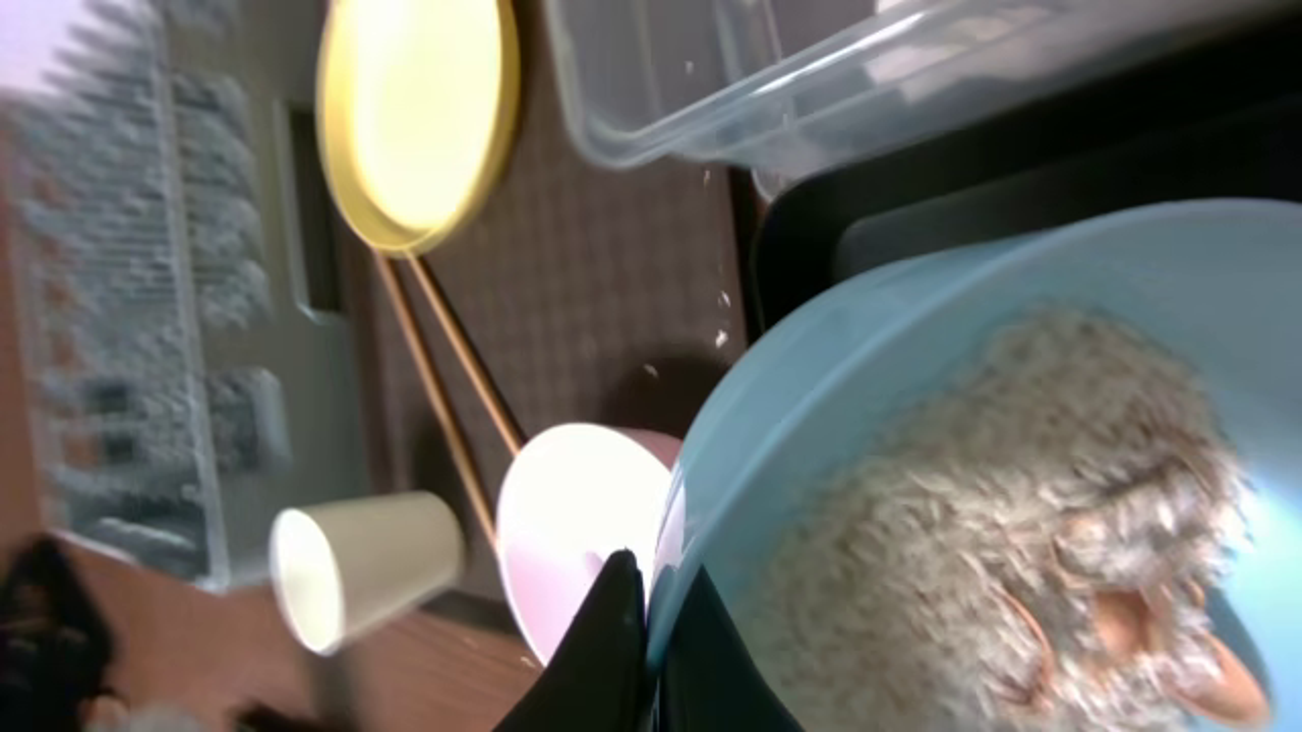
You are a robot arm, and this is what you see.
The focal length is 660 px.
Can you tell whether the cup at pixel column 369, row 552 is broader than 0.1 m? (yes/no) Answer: no
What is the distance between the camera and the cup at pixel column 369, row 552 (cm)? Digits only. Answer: 34.5
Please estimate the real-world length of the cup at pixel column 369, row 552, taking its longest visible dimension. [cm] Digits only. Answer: 10.6
